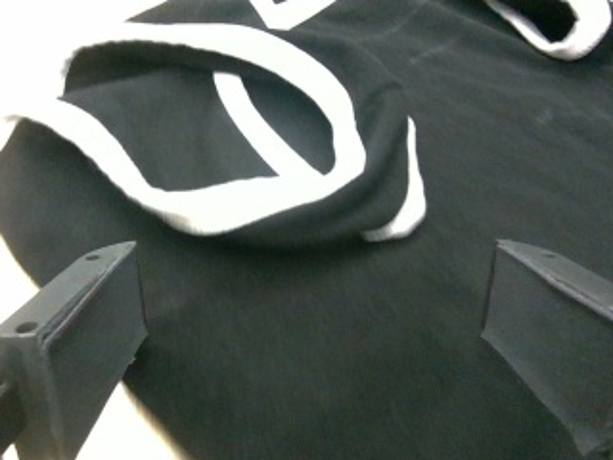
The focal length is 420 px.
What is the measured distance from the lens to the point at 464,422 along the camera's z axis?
0.359 ft

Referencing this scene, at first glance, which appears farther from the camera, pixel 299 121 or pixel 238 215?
pixel 299 121

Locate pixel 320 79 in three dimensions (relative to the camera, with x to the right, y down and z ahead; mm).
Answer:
(5, -57, 158)

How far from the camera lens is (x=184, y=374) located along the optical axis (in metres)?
0.09

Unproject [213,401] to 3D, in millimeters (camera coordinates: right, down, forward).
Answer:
(-20, 38, 89)

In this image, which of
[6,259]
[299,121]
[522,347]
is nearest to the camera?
[522,347]

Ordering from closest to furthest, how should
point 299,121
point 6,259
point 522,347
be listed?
point 522,347
point 6,259
point 299,121

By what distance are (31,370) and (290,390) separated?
5.3 cm

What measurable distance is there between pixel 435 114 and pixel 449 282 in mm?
89

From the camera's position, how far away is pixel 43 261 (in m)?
0.10

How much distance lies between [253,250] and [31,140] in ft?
0.29

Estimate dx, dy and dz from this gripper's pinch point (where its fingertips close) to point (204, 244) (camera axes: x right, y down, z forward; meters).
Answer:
(-0.032, -0.002, 0.001)

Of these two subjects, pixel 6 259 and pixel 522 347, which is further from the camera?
pixel 6 259

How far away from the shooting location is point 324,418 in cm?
9.4

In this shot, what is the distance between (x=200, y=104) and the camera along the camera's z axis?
0.524 ft

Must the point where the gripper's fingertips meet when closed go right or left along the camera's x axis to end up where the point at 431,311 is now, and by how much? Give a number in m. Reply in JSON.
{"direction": "right", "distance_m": 0.030}

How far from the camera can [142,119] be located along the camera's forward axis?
0.15m

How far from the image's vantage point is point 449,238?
0.13 metres

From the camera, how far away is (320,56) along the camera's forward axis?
0.569ft

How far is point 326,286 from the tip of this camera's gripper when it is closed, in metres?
0.009

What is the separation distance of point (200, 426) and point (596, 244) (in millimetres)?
129

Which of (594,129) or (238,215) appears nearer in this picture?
(238,215)

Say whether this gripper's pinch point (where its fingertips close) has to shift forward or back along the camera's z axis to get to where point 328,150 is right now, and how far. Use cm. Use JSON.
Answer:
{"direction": "forward", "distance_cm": 3.7}

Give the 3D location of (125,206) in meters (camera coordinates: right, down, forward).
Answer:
(-0.054, -0.007, 0.119)

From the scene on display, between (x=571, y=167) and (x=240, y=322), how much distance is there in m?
0.14

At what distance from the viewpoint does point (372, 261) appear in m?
0.12

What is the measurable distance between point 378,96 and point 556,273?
108mm
